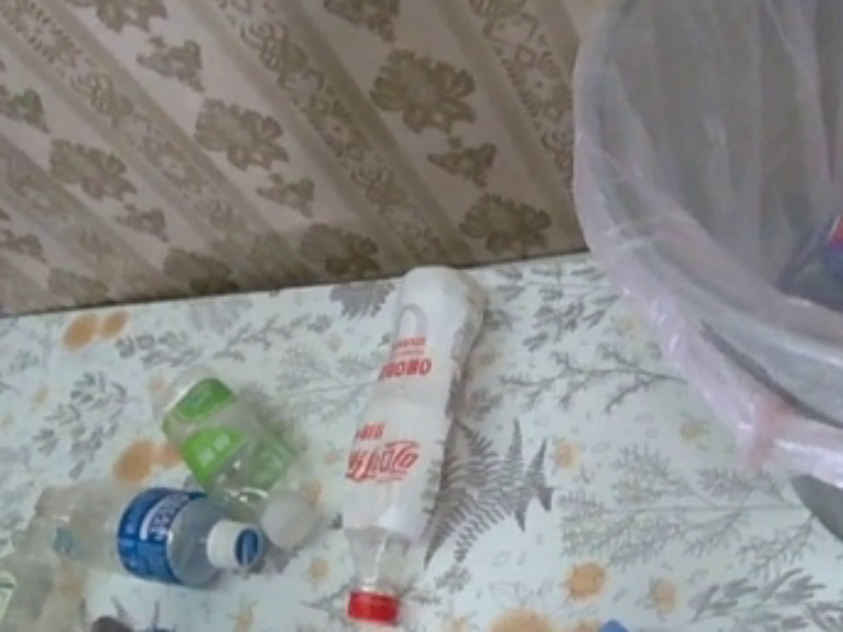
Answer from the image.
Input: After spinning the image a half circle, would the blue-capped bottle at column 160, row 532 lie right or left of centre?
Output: right
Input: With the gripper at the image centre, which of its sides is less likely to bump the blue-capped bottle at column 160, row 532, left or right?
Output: right
